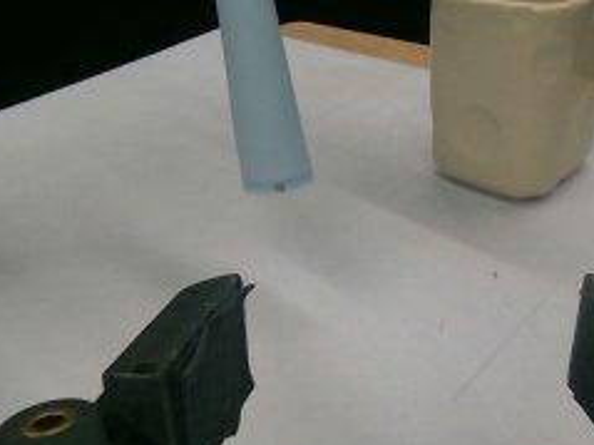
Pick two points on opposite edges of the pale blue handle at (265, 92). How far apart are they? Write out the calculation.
True size ≈ 2.5 cm
Edge pixels: (232, 99), (293, 87)
Size in pixels = √((293 − 232)² + (99 − 87)²) = 62 px
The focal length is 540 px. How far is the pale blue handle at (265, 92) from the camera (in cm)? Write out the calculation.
Distance from the camera = focal length × true size ÷ size in pixels = 540 × 2.5 ÷ 62 = 21.8 cm
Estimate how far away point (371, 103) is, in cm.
43.9
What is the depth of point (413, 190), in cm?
33.6
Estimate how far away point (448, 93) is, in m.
0.297
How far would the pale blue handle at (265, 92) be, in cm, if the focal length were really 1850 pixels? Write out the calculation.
Distance from the camera = focal length × true size ÷ size in pixels = 1850 × 2.5 ÷ 62 = 74.6 cm
